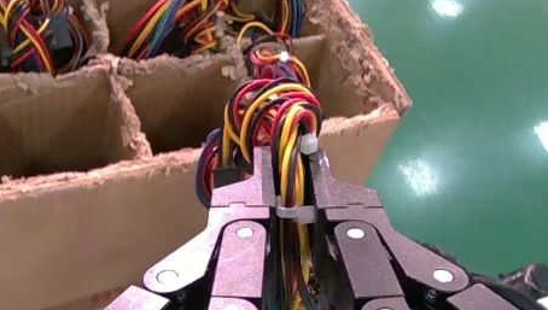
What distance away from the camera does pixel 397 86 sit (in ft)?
1.323

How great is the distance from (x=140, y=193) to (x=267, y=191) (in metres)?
0.192

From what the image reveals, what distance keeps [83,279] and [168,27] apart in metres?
0.189

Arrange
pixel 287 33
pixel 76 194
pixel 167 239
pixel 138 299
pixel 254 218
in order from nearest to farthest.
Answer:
pixel 138 299, pixel 254 218, pixel 76 194, pixel 167 239, pixel 287 33

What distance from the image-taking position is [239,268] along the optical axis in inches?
3.98

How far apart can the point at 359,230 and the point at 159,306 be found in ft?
0.152

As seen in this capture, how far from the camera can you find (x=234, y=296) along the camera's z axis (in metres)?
0.093

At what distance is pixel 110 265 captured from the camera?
0.355 meters

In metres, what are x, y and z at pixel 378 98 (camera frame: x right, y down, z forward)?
(0.078, -0.043, 0.401)

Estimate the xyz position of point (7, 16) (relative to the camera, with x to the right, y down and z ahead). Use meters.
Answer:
(-0.161, -0.084, 0.313)

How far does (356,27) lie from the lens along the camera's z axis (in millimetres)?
424

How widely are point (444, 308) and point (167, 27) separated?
0.334 metres

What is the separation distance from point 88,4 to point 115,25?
3.5cm

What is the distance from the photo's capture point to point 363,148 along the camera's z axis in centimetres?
39.1

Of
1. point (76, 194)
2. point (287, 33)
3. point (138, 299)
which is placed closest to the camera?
point (138, 299)

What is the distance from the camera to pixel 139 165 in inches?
11.78

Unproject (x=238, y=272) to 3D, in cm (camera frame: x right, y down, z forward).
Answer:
(-0.7, 2.2, 10.0)

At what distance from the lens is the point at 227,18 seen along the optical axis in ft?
1.369

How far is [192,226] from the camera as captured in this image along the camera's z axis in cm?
36.1

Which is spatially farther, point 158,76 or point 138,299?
point 158,76

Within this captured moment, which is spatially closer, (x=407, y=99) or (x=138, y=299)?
(x=138, y=299)

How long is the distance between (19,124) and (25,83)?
0.037 m

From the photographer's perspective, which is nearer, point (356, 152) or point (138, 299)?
point (138, 299)
